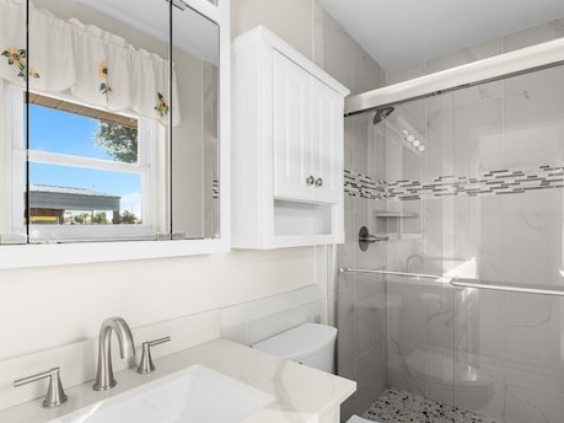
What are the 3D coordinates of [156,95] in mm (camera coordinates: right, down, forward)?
(-378, -351, 1052)

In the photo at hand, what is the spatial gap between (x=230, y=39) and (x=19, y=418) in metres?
1.28

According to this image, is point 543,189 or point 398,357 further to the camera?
point 398,357

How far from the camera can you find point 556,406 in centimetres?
152

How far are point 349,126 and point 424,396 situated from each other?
1.55 metres

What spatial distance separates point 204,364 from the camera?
3.26ft

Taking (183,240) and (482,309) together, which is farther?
(482,309)

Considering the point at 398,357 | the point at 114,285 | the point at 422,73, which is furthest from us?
the point at 422,73

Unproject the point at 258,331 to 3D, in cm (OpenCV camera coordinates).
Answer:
(-9, 51, 136)

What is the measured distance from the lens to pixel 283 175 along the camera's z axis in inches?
49.6

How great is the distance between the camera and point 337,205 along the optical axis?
1.56m

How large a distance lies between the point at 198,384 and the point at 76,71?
90 cm

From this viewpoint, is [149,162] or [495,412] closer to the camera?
[149,162]

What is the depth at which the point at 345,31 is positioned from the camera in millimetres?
2066

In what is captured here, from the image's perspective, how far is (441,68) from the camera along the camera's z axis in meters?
2.29

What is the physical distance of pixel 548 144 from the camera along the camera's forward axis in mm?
1544

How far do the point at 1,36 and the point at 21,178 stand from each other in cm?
31

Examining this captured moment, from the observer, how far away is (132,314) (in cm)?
100

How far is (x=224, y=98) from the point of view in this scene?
122 centimetres

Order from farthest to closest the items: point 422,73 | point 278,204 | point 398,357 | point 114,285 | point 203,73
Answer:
point 422,73
point 398,357
point 278,204
point 203,73
point 114,285

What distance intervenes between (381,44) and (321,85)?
101 cm

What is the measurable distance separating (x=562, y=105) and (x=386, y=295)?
1252mm

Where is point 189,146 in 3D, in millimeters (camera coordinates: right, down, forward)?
(-300, -210, 1121)
